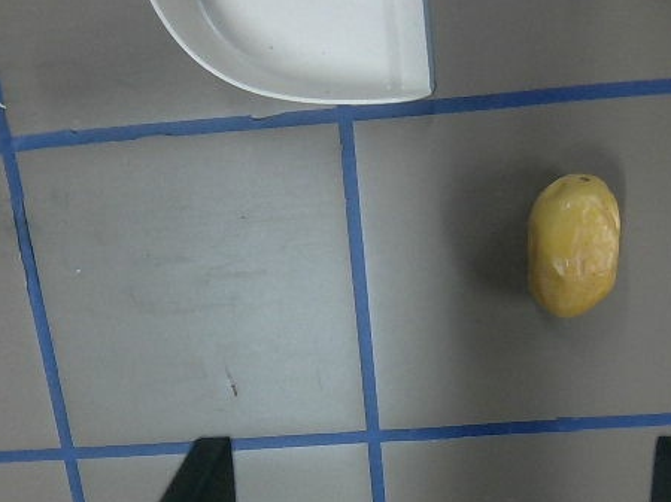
**How far off is the beige dustpan near [306, 11] from whoever took this picture, in centimetres?**
approx. 45.7 centimetres

**depth from camera for pixel [131, 131]
Report lengths in centimetres.**
approx. 49.5 centimetres

**How far from the beige dustpan near [306, 11] is pixel [632, 157], in centimetres?**
approx. 23.9 centimetres

**Quick one: depth of pixel [379, 280], in centimetres?**
approx. 48.9 centimetres

